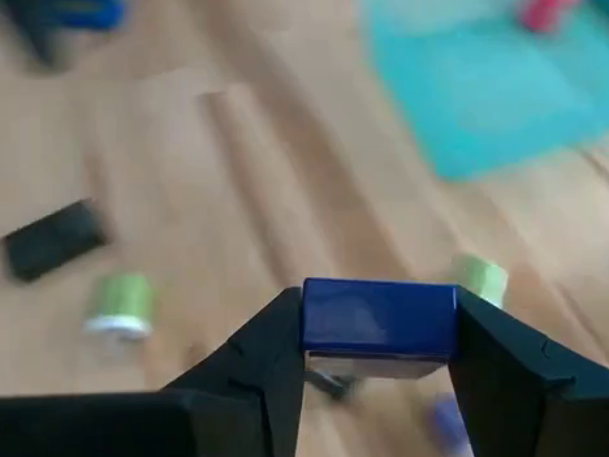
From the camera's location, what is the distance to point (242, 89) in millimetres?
378

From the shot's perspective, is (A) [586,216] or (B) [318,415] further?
(A) [586,216]

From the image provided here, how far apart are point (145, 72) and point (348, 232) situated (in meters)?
0.243

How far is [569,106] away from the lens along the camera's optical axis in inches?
13.82

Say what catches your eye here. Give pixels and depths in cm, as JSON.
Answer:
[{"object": "dark blue block", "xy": [379, 317], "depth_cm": 9.0}]

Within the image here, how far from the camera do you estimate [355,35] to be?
1.324ft

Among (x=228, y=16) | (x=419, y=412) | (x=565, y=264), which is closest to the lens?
(x=419, y=412)

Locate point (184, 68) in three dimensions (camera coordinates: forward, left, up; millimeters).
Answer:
(393, 109, 146)

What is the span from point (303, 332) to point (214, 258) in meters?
0.227

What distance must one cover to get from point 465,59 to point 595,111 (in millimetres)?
123

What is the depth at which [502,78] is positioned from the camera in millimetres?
370

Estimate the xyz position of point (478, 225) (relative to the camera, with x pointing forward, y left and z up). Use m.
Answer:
(0.305, -0.130, 0.002)

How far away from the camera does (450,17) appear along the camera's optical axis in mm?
408

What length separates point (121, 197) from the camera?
1.095 feet

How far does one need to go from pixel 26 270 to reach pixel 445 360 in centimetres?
29.9

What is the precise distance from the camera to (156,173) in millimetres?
342

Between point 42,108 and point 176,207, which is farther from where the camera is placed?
point 42,108

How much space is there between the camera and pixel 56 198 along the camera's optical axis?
0.336 meters
